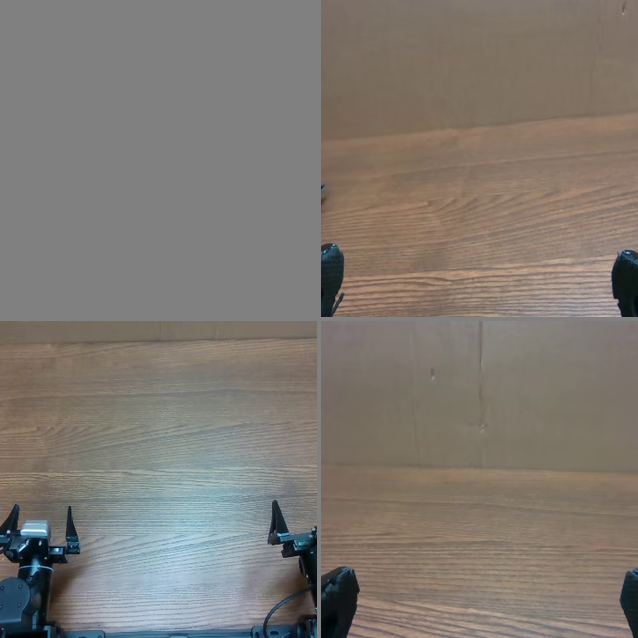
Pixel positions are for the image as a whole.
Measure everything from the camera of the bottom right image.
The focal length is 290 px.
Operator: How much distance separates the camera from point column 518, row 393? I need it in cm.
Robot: About 58.3 centimetres.
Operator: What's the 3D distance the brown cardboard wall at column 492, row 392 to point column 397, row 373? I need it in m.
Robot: Best guess: 0.206 metres.
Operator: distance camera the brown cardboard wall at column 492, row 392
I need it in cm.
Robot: It's roughly 59.1 centimetres from the lens.
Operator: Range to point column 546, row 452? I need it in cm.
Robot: Estimated at 62.0 centimetres.
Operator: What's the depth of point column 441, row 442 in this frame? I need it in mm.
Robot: 650 millimetres or so.
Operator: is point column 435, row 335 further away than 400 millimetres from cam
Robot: Yes.
